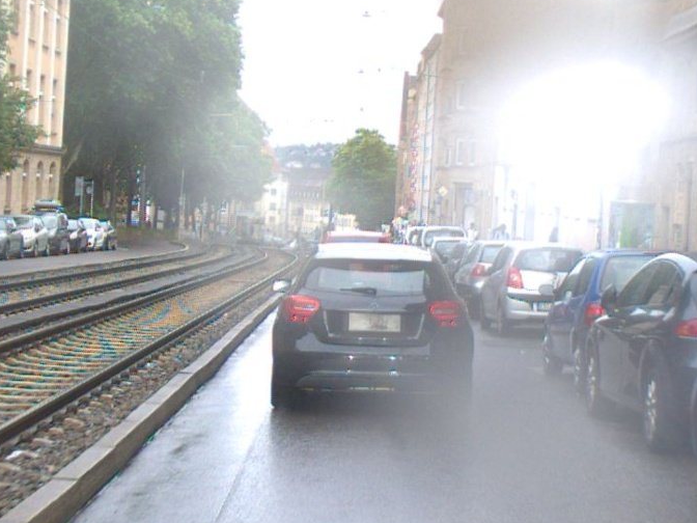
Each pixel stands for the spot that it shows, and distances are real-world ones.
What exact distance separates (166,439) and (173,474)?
172cm

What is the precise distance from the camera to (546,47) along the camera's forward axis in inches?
2431

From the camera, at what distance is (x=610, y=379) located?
14487mm

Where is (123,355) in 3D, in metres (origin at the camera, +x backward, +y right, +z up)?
(-20.55, -2.75, -1.09)

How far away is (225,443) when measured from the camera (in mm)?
12193

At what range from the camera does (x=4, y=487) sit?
9.90 meters

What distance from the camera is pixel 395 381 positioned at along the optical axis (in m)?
13.9

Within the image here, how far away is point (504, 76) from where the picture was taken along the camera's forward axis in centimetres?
7467

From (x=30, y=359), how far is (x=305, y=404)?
604 cm

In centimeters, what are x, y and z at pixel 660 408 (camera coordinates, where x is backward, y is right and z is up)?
(-1254, 234, -105)

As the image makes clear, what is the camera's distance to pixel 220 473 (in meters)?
10.8

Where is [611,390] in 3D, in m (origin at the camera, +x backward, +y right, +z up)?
(-14.53, 2.29, -1.07)

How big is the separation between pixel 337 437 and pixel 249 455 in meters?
1.22

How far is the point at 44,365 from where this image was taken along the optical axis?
1838cm

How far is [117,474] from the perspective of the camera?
10322mm

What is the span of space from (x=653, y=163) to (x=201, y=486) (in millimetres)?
29534
